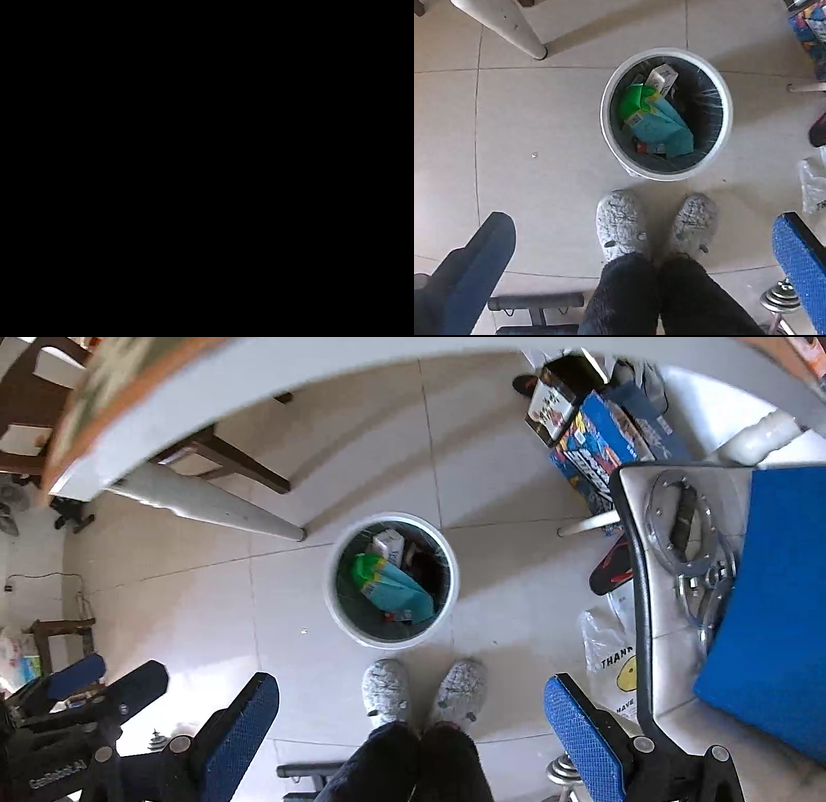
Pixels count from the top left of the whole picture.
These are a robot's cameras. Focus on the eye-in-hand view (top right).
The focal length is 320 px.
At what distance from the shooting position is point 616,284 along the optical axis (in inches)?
25.15

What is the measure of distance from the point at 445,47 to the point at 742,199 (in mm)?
1006

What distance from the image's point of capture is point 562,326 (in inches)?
33.26

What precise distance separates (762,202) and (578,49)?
2.277 ft

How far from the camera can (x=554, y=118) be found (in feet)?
2.770

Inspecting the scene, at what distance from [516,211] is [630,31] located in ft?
1.971

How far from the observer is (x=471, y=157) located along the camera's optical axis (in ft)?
2.802

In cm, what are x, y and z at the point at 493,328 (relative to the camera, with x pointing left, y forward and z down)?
(42.3, 90.3, 54.5)

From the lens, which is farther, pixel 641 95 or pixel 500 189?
pixel 500 189

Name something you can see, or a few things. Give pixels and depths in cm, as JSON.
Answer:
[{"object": "bin", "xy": [609, 128], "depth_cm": 58.0}]

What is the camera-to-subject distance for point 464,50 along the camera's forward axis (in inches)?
32.21

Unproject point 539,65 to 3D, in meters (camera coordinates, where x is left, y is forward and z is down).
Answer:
(0.226, 0.827, -0.276)

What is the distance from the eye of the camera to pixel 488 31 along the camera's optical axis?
81.3 cm

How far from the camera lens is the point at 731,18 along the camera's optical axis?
81.4 cm

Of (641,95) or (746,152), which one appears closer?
(641,95)

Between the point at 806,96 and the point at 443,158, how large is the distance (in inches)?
44.25

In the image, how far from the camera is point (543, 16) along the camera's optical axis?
31.93 inches
